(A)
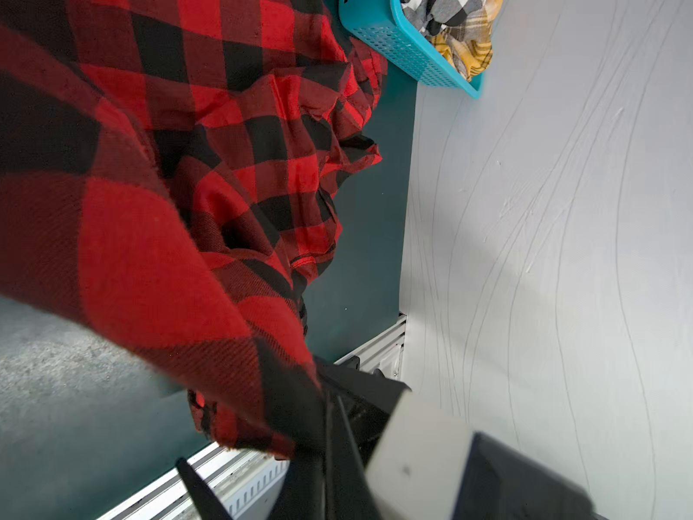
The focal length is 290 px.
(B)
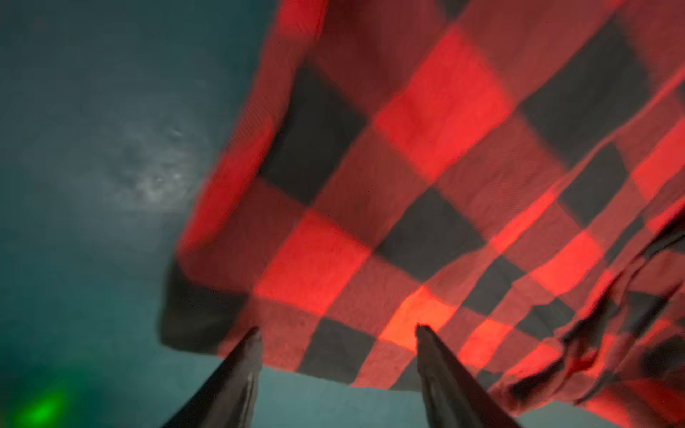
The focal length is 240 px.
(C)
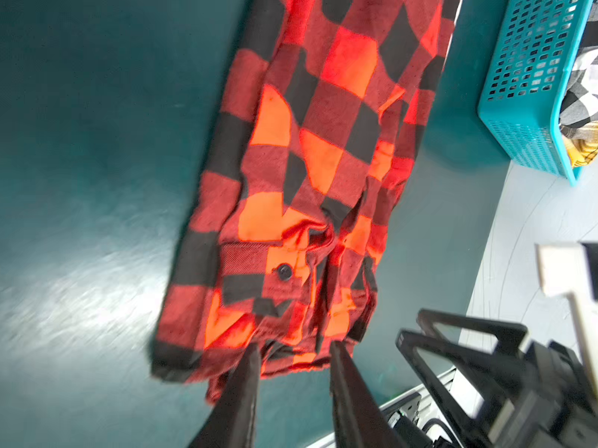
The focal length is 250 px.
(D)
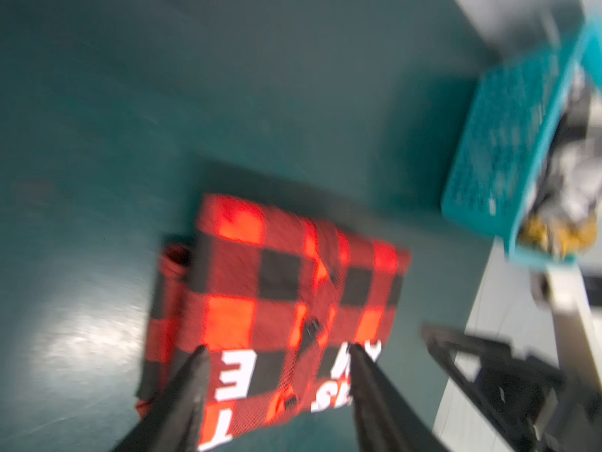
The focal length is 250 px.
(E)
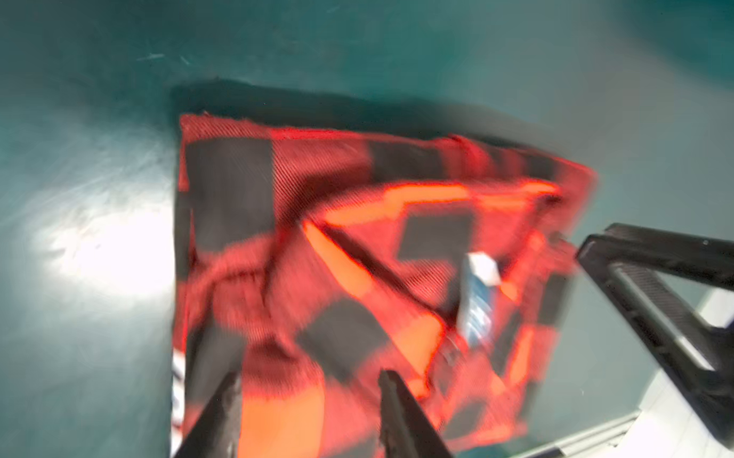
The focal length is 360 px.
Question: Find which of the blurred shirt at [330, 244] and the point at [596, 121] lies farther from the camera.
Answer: The point at [596, 121]

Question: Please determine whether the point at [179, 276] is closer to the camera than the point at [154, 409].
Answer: Yes

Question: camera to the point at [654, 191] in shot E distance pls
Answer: Approximately 0.322 meters

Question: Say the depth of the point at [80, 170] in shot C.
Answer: Approximately 0.134 meters

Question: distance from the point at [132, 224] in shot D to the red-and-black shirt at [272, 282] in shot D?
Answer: Approximately 0.112 meters

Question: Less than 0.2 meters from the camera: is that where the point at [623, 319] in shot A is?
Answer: No

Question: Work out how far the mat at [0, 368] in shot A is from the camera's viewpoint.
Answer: Approximately 0.182 meters

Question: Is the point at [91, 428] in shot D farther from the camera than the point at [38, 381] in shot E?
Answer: Yes

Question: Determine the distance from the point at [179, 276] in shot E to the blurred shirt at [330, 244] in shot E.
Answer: Approximately 0.065 meters

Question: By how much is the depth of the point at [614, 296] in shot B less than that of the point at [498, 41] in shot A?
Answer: 0.300 meters

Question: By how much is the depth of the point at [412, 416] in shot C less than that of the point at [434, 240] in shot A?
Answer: 0.127 meters

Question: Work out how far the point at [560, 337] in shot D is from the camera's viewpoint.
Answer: Approximately 0.232 meters

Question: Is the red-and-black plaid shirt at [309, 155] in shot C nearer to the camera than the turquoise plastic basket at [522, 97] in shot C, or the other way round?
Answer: The red-and-black plaid shirt

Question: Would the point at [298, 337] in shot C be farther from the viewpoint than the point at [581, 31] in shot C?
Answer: No

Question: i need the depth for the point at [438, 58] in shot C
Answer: Approximately 0.254 meters

